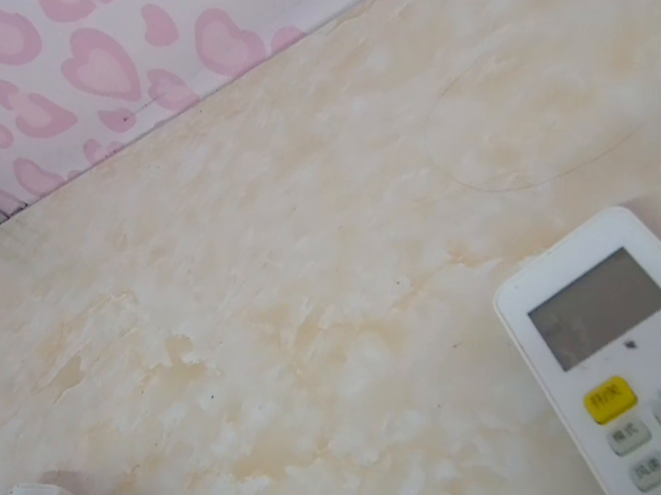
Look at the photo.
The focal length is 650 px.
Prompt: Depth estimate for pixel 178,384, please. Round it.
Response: 14 in or so.

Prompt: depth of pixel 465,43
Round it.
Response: Depth: 14 in.

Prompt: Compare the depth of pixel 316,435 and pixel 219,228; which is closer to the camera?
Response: Pixel 316,435 is the nearer one.

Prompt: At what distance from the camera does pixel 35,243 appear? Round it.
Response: Approximately 24 in.

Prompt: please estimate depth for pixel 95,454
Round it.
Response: Roughly 14 in.

